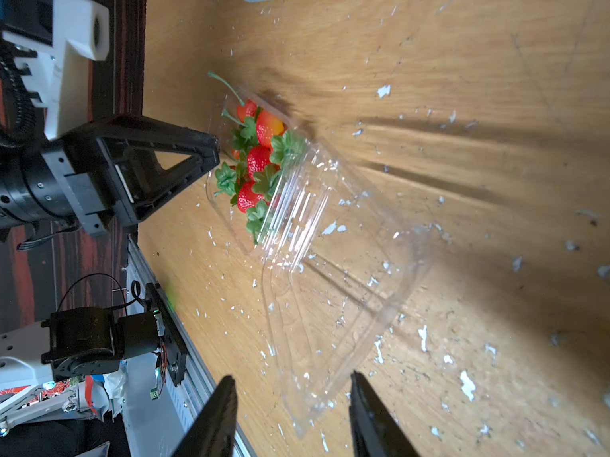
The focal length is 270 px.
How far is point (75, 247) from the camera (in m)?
0.61
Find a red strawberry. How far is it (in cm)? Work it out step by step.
Pixel: (271, 126)
Edges: (258, 141), (275, 117)
Apparent span = sqrt((275 - 258)**2 + (141 - 117)**2) = 29 px
True span ~ 2.0 cm
Distance from the camera = focal length * true span / apparent span = 270 * 2.0 / 29 = 18.6 cm
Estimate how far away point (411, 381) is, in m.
0.14
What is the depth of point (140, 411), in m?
0.62
